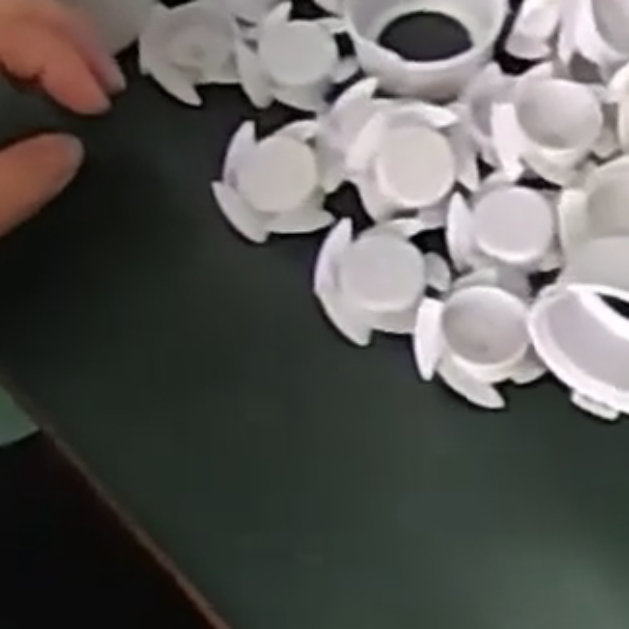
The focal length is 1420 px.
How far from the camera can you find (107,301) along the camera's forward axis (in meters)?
0.464

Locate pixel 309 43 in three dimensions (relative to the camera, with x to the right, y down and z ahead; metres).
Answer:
(-0.002, -0.094, 0.488)

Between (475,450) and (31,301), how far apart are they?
152mm

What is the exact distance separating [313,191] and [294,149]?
16 millimetres

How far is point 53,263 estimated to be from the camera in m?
0.474

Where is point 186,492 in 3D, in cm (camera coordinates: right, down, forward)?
(-3.8, 5.2, 42.6)

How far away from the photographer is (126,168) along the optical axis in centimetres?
48.6

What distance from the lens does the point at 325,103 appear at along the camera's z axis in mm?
478

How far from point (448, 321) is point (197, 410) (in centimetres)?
8.2

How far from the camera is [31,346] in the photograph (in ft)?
1.492

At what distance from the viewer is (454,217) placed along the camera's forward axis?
454 mm

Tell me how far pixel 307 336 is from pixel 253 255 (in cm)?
3.6

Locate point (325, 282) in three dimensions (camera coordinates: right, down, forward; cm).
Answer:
(0.3, -1.0, 44.4)

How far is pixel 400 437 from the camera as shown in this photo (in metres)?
0.432

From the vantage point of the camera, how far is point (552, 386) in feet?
1.413

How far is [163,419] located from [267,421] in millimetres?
32

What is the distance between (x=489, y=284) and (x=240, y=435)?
0.294 feet

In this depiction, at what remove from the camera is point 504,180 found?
1.494ft
